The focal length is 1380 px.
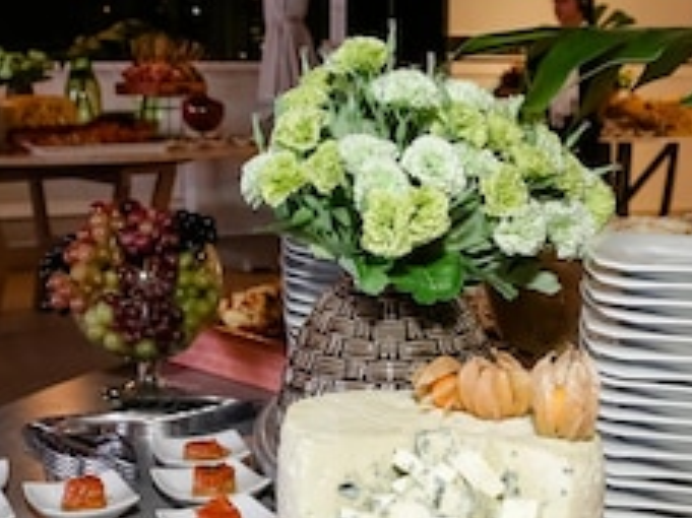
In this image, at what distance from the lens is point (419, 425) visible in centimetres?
127

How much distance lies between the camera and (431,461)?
116cm

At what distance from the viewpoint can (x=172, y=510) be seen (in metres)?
1.73

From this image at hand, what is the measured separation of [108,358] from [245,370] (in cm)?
336

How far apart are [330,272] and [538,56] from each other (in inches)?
18.9

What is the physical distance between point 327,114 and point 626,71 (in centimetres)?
49

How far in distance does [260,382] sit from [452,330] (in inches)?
32.4

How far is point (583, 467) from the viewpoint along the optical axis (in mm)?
1181

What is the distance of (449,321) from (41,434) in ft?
2.34

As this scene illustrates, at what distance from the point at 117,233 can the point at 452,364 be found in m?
1.08

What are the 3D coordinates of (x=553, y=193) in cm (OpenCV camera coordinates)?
(25, -8, 168)

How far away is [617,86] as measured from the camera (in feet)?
6.33

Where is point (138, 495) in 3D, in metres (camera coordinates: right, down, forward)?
(-0.28, 0.32, 1.86)

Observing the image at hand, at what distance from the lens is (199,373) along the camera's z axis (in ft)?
8.33

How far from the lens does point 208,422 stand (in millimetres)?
2139

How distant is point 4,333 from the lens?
653cm

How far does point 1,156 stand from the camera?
6161 mm

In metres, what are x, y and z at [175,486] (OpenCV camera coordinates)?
(-0.23, 0.30, 1.82)
